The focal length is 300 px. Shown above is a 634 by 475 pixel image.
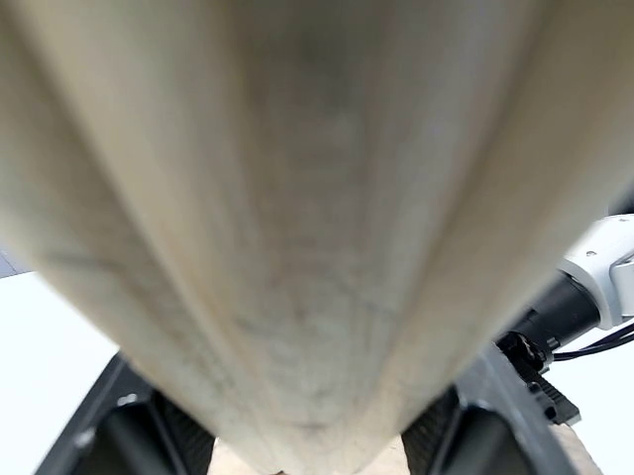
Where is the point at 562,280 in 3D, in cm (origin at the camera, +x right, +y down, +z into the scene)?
(14.1, 1.7, 17.3)

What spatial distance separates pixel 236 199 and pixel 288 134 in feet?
0.036

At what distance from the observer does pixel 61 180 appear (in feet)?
0.132

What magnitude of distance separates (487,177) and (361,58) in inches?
0.91

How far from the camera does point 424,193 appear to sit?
41 mm

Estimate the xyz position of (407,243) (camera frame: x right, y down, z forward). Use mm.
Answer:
(13, -1, 43)

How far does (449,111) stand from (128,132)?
0.041 metres

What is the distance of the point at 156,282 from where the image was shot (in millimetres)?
47

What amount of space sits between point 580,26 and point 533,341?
18.1cm

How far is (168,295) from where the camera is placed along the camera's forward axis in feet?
0.157

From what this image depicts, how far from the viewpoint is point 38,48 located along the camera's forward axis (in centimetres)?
3.7

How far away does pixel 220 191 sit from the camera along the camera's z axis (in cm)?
4.0

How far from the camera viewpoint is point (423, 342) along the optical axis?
0.053 m

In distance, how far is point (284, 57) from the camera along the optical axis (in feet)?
0.114

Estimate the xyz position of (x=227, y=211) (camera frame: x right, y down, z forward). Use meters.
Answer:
(-0.012, -0.006, 0.041)

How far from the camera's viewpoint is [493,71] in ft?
0.122

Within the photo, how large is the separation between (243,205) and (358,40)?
0.079 ft
